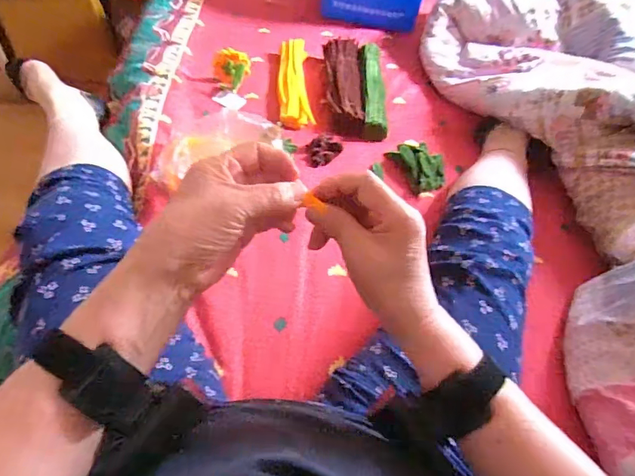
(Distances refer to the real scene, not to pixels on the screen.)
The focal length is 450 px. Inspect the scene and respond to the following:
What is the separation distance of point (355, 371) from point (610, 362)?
0.309 metres

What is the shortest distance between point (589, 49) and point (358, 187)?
0.844 meters

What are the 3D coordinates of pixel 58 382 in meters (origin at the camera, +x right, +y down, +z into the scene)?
(-0.150, 0.084, 0.262)

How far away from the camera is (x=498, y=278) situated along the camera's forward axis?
536 mm

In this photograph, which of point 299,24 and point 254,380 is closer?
point 254,380

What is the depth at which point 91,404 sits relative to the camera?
26.9 centimetres

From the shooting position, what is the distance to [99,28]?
4.937 ft

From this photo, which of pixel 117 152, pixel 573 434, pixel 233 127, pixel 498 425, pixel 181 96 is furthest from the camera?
pixel 181 96

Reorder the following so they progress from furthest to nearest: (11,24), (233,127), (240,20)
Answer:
1. (11,24)
2. (240,20)
3. (233,127)

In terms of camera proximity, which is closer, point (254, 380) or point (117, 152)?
point (254, 380)

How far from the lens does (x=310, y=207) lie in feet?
1.075

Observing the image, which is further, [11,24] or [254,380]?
[11,24]

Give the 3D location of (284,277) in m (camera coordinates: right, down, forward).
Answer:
(-0.047, 0.057, 0.657)

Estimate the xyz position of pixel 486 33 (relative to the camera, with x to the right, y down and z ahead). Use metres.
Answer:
(0.365, -0.441, 0.978)

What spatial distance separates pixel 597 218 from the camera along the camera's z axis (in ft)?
2.299

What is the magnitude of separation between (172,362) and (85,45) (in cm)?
145.7

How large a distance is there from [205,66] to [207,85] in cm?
7.9

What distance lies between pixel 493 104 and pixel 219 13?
717mm

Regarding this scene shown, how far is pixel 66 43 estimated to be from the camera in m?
1.510

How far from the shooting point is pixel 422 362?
0.318 m

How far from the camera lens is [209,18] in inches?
43.82

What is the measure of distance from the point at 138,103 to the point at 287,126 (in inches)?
10.96

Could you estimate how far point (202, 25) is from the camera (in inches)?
42.88
